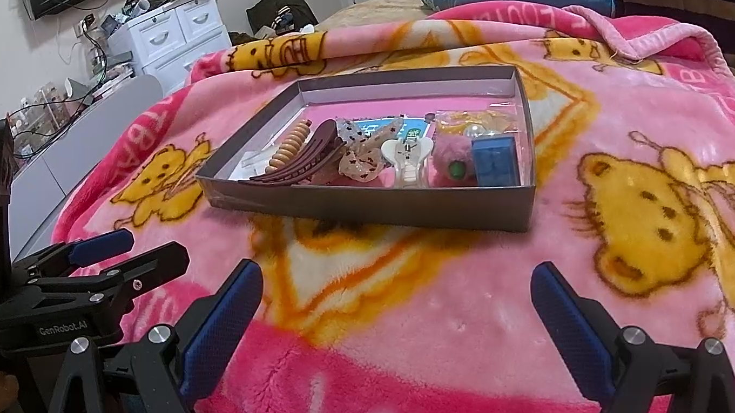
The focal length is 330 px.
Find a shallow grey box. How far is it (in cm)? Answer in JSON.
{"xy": [454, 208], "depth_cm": 21.9}
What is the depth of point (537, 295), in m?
0.104
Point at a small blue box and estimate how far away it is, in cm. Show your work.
Position in the image: (496, 162)
Edges: (474, 164), (517, 159)
Size in pixels = √((517 - 474)² + (164 - 159)²) = 43 px
True size ≈ 3.1 cm
Depth = focal length × true size / size in pixels = 330 × 3.1 / 43 = 23.8 cm
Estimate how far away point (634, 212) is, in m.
0.199
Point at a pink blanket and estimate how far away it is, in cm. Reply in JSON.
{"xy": [397, 376], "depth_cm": 15.5}
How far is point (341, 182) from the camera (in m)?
0.282
